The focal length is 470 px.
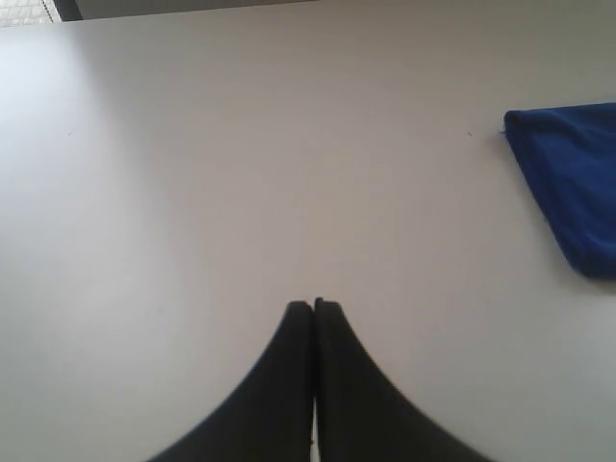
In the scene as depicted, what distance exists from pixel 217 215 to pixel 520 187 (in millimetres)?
214

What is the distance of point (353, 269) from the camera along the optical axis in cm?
28.7

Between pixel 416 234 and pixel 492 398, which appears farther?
pixel 416 234

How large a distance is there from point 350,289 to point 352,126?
18.0 centimetres

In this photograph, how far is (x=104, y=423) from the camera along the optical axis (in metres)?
0.22

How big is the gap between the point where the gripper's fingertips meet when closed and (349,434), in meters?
0.06

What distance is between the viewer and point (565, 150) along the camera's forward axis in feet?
1.11

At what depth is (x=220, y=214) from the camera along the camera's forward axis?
33.3 centimetres

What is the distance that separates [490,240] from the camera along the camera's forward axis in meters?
0.30

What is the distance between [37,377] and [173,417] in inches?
3.09

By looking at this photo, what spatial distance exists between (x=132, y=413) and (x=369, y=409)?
19.1cm

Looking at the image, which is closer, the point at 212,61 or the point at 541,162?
the point at 541,162

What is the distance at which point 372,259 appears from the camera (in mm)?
292

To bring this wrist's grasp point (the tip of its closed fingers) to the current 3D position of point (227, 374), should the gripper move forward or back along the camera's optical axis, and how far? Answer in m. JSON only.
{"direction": "forward", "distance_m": 0.119}

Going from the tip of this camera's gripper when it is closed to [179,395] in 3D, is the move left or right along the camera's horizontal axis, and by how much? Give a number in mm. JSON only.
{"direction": "left", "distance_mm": 63}

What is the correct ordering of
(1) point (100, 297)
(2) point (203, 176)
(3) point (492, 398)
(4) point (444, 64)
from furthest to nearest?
1. (4) point (444, 64)
2. (2) point (203, 176)
3. (1) point (100, 297)
4. (3) point (492, 398)

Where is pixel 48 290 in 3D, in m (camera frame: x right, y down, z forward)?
(-0.156, 0.049, 0.289)

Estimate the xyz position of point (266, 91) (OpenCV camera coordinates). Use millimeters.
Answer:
(-40, -117, 469)

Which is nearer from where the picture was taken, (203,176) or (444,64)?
(203,176)

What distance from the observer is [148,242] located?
316 millimetres

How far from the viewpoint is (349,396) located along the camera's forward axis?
76 mm

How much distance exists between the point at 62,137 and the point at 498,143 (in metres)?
0.37

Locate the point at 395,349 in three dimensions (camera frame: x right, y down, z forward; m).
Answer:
(0.046, 0.072, 0.244)

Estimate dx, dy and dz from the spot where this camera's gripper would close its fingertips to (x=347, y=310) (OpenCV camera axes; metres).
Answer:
(0.022, 0.024, 0.144)

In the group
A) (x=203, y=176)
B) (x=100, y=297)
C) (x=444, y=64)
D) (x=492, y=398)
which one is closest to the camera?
(x=492, y=398)

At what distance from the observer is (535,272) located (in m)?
0.28

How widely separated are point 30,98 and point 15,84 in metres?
0.05
